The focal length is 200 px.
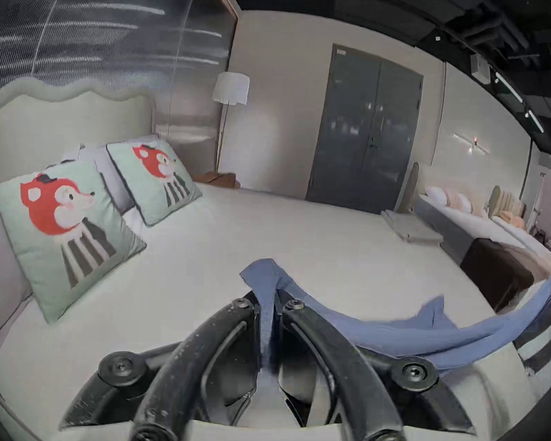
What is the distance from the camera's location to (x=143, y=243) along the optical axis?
22.59 inches

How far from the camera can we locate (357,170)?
2598 mm

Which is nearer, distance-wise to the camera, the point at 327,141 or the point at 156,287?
the point at 156,287

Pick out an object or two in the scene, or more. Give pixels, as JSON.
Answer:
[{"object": "blue cloth", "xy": [268, 305]}]

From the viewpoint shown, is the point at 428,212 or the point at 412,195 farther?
the point at 412,195

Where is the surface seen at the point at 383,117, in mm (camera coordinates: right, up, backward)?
(1524, 1418, -2227)

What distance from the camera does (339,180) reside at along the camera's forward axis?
8.821ft

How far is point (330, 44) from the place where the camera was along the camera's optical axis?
187.1 cm

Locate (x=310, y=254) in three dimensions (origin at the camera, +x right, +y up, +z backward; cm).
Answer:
(12.9, -12.7, -71.0)

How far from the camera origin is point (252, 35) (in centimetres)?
190.2

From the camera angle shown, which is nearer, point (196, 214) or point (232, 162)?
point (196, 214)

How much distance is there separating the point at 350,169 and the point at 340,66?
58.32 inches

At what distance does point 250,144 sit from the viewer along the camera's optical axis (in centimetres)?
257.2

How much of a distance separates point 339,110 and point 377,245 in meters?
2.174

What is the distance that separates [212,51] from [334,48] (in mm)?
1604

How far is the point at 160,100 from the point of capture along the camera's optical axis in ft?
3.798

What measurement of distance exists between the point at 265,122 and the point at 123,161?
215.5 centimetres

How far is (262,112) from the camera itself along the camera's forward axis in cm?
237.9
